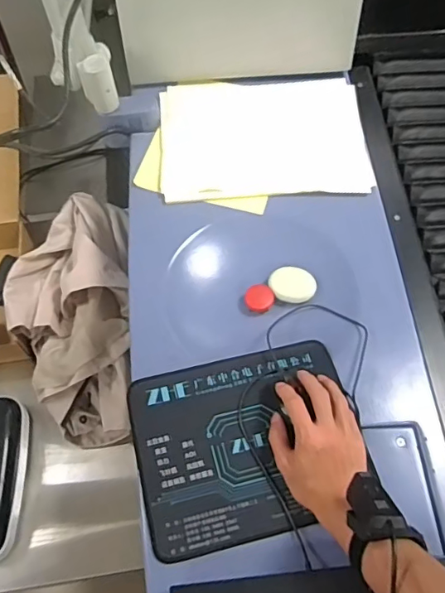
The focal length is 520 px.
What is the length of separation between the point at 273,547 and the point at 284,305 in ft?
1.01

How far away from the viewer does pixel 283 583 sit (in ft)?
1.68

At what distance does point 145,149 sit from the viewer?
825 millimetres

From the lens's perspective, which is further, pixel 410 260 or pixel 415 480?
pixel 410 260

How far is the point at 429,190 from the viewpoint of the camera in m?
0.79

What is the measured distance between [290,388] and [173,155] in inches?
16.37

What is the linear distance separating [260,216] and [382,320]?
0.750 feet

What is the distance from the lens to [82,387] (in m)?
0.87

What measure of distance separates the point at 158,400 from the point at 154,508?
0.12 meters

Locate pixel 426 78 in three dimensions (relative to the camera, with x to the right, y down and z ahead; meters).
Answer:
(0.339, -0.365, 0.903)

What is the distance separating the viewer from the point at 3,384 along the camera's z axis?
3.041ft

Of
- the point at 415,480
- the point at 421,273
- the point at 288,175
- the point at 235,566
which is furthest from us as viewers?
the point at 288,175

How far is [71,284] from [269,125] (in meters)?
0.41

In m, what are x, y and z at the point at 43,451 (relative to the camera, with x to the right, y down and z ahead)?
(-0.308, 0.267, 0.874)

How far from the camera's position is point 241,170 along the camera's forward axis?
2.642 feet

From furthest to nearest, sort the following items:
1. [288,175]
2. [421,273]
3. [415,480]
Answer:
[288,175] > [421,273] > [415,480]

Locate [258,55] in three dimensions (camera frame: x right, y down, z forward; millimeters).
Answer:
(58, -396, 875)

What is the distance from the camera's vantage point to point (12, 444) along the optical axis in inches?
32.68

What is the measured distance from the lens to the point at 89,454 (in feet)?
2.94

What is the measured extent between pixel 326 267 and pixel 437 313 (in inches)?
6.01

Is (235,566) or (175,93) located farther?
(175,93)

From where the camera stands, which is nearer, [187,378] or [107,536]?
[187,378]

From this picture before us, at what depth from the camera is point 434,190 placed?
78.9 centimetres
